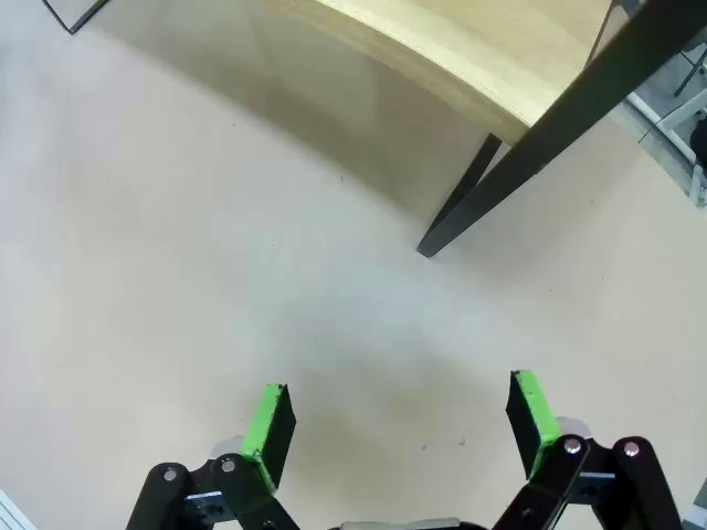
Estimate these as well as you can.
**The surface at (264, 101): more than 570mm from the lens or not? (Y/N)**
N

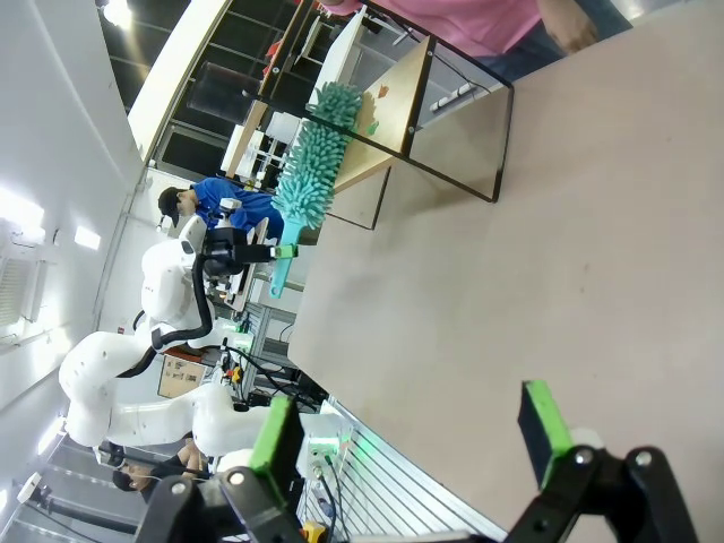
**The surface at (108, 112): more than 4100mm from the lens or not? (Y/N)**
N

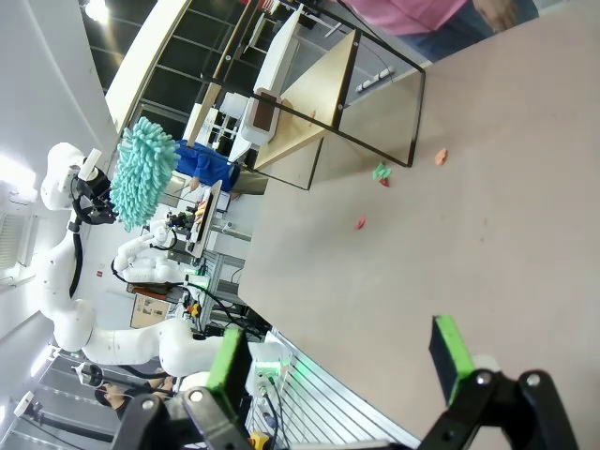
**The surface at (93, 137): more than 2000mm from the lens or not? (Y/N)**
Y

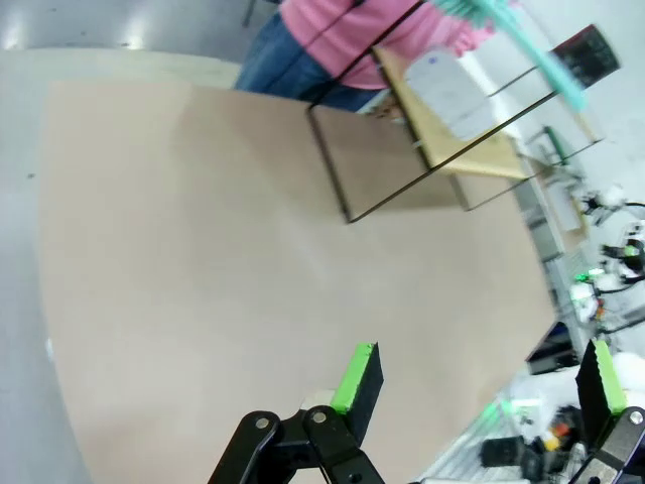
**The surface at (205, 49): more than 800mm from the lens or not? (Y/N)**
Y

